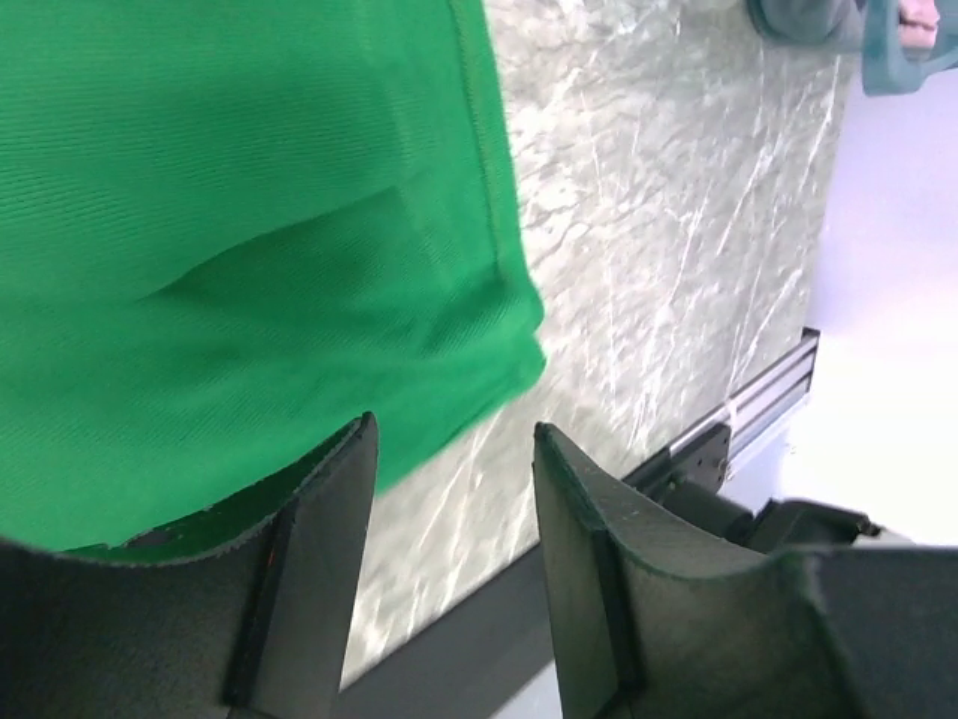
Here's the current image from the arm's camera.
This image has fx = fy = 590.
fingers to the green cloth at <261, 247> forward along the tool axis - 6.9 cm
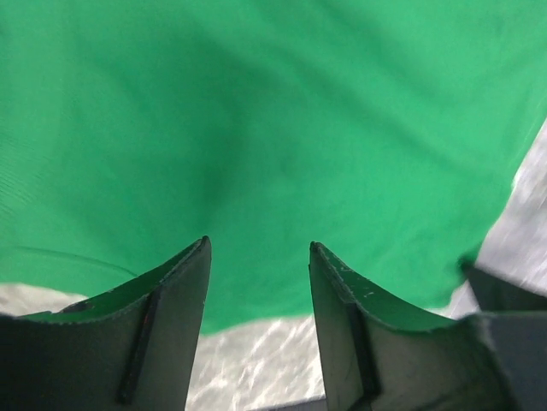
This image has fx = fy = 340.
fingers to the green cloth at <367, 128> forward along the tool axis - 11.0 cm
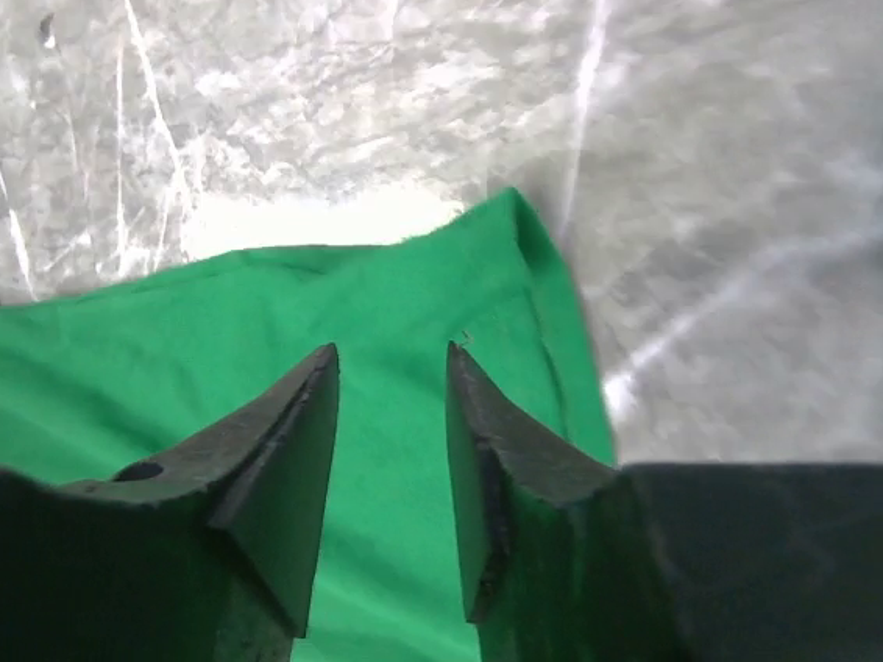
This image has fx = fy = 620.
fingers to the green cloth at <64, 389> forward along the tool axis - 6.4 cm
